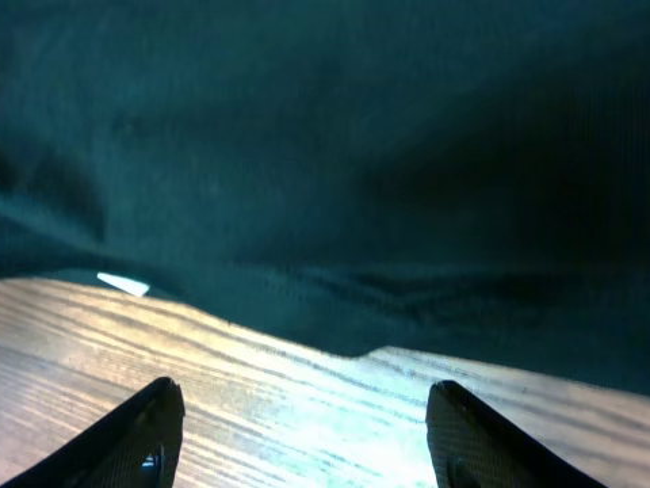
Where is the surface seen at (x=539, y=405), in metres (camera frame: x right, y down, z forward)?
(0.068, 0.052, 0.143)

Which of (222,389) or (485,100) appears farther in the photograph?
(222,389)

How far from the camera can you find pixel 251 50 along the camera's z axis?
160 millimetres

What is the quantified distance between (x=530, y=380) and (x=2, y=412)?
0.271 meters

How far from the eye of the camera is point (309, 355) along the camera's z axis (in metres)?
0.169

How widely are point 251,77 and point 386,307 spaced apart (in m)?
0.096

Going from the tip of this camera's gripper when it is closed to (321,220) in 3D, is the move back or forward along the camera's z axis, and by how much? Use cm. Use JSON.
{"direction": "forward", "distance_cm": 5.9}

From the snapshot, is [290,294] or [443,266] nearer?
[443,266]

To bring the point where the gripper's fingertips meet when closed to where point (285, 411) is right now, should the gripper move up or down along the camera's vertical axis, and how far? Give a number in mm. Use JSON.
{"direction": "down", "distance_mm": 33}

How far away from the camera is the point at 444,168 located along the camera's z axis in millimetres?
142

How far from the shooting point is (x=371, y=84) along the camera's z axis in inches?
5.85

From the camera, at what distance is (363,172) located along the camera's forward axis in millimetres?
149

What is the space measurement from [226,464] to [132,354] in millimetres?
65

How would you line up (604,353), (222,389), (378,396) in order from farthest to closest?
(222,389) > (378,396) > (604,353)

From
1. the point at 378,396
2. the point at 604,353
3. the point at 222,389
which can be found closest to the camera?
the point at 604,353

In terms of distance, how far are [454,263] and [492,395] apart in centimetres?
4.6

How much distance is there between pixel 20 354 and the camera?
0.742 feet

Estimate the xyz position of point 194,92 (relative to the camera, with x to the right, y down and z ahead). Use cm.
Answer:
(-5.1, -5.9, 16.8)

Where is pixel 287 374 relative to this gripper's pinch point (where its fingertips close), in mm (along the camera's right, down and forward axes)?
(-10, 17, 78)

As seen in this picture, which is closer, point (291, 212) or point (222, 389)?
point (291, 212)

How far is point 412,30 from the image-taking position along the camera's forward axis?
145mm

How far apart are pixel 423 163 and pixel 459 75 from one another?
0.030 metres

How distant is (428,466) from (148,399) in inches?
4.64

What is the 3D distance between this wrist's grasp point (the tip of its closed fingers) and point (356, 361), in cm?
7.0

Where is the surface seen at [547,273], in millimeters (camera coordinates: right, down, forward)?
(68, 9, 137)

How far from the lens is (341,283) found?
0.157 m

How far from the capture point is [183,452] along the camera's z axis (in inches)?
7.72
